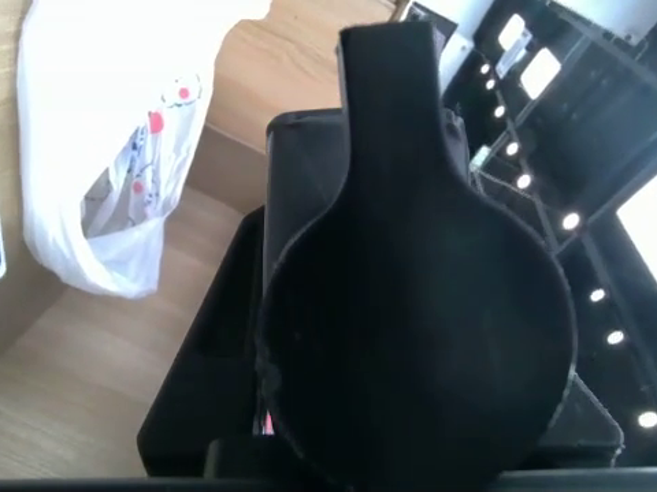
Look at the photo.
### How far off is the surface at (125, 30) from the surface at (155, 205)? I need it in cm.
about 25.8 cm

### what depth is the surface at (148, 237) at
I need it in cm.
about 51.3 cm

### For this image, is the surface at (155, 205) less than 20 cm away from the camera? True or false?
false

